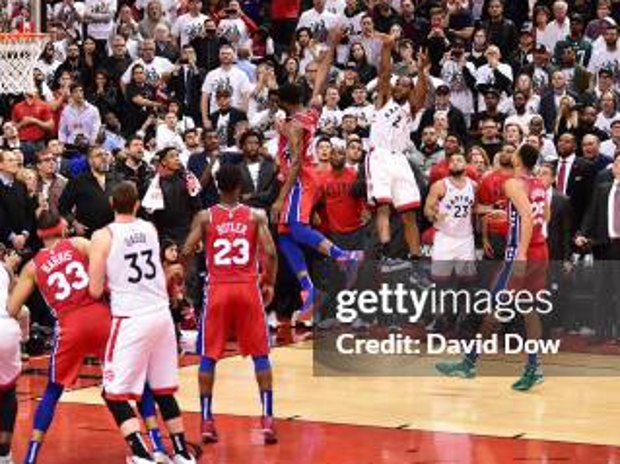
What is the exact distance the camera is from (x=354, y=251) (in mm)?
20471

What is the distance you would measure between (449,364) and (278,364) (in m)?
1.70

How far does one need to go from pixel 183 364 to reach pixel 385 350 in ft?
7.15

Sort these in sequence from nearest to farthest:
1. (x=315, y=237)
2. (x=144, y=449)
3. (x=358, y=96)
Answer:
1. (x=144, y=449)
2. (x=315, y=237)
3. (x=358, y=96)

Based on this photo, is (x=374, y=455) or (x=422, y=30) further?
(x=422, y=30)

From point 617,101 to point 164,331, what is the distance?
1096cm

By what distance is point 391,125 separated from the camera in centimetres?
2084

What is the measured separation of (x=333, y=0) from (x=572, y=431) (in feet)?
38.1

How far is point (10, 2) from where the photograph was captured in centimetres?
2005

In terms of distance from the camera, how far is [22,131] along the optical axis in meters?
22.6

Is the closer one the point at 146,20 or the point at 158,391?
the point at 158,391

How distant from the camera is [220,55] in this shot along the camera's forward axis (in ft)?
80.4

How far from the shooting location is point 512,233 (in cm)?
1769

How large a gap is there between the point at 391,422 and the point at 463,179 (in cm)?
336

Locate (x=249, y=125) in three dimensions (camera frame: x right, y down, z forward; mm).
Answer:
(-723, -1284, 23206)

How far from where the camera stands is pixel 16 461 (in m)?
14.4

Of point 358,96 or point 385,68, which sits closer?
point 385,68

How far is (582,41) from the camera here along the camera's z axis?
24703 millimetres

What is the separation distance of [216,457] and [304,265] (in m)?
4.80

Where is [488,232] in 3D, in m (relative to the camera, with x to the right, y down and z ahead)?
(1.81, 0.00, 19.68)

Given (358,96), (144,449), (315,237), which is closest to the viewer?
(144,449)

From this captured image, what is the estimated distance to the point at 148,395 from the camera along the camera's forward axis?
1357 cm

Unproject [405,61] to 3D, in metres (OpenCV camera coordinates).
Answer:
(1.17, -2.10, 23.84)
